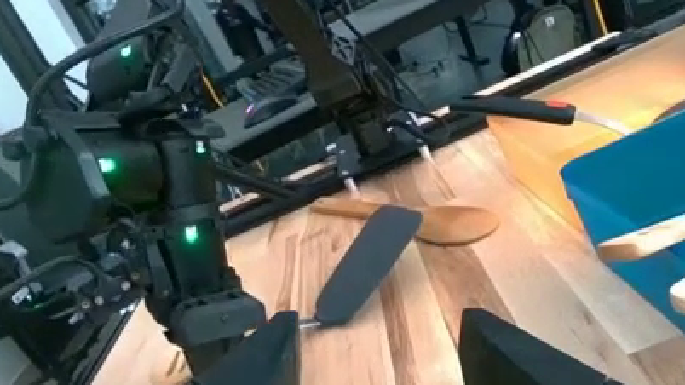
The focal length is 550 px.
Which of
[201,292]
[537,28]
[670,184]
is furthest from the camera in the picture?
[537,28]

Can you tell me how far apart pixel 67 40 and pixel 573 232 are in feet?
13.28

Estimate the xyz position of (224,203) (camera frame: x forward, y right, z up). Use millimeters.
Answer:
(896, -192, -19)

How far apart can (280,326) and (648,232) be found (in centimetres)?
21.4

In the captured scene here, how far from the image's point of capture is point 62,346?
303.8cm

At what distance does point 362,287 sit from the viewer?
0.46 meters

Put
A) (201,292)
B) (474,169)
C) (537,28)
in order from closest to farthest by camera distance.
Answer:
1. (201,292)
2. (474,169)
3. (537,28)

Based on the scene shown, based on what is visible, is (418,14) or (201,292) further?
(418,14)

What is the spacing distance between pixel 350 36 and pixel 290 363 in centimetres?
65.1

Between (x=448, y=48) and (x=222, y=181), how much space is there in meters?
3.31

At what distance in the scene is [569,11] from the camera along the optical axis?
10.971 ft

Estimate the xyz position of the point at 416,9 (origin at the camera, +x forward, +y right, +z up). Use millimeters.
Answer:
(1183, 155, 380)

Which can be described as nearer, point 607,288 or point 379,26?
point 607,288

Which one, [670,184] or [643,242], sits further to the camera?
[670,184]

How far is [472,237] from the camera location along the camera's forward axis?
0.49 m

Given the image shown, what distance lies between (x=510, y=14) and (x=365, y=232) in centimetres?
351.2

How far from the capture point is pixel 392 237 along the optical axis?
0.47m

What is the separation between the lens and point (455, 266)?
18.30 inches

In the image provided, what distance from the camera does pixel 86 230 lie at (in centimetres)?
32.5

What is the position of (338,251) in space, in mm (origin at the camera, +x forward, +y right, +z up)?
(595, -4, -64)

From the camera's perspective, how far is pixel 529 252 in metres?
0.43

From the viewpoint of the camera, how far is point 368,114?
74.9 centimetres

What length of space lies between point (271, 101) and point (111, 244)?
34.02 inches
